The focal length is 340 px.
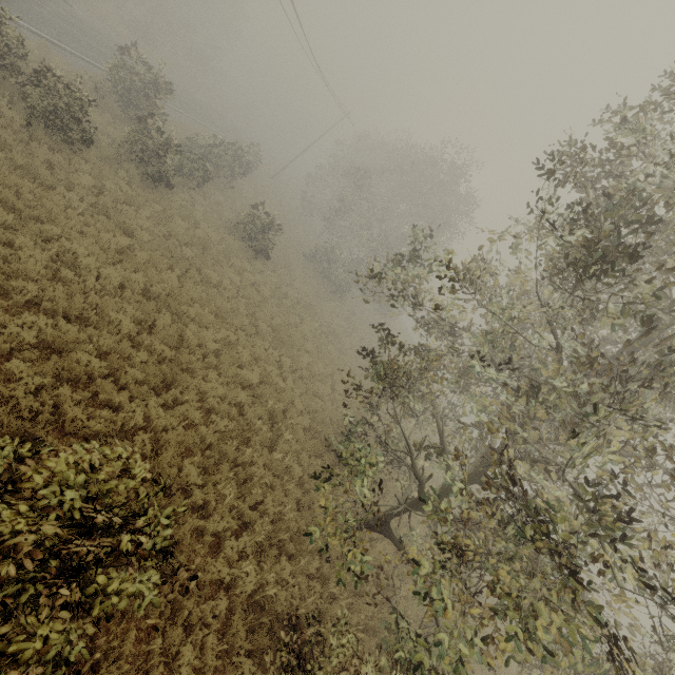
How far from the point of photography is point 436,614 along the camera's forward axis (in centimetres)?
432

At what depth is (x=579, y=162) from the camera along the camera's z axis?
6637 millimetres

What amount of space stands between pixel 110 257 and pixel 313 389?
887 centimetres

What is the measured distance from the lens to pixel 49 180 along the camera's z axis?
412 inches

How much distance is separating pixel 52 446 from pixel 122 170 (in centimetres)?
1345

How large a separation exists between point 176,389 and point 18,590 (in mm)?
5836

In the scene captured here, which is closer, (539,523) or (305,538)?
(539,523)

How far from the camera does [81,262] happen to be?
9.60 meters

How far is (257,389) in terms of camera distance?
12.1 metres

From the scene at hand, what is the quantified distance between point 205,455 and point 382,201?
26.9m

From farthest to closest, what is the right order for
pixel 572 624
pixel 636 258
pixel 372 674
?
1. pixel 372 674
2. pixel 636 258
3. pixel 572 624

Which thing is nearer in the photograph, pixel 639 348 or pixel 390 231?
pixel 639 348

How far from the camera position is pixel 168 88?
17688mm

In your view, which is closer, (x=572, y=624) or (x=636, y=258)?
(x=572, y=624)

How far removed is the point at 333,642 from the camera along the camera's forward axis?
228 inches

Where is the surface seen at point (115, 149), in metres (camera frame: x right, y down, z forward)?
(-10.11, -8.58, 15.38)

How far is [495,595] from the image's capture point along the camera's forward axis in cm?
459

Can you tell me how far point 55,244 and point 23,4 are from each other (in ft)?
62.0

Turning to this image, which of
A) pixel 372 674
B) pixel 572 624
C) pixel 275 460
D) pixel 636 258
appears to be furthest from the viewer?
pixel 275 460

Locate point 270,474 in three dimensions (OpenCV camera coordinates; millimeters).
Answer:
(-1894, 3864, 9547)

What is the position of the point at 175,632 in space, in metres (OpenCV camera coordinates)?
(-2.74, 4.98, 5.70)
